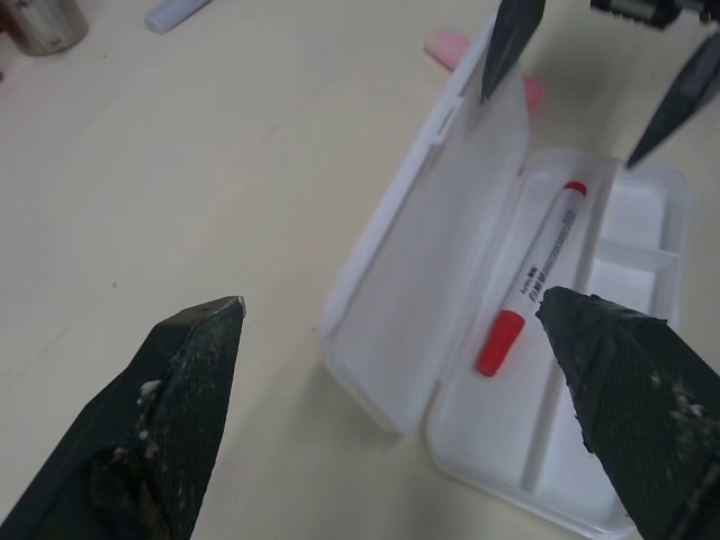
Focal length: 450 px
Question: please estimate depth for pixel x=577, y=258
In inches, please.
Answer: 9.1 in.

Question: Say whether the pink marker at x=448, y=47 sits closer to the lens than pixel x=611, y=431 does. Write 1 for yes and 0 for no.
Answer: 0

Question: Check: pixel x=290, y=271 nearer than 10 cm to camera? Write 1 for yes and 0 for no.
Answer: 0

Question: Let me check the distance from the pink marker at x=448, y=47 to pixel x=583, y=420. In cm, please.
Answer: 31.5 cm.

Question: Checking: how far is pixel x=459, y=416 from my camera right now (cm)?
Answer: 19.7 cm.

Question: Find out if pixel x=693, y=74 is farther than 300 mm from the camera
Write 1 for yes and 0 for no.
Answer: 0

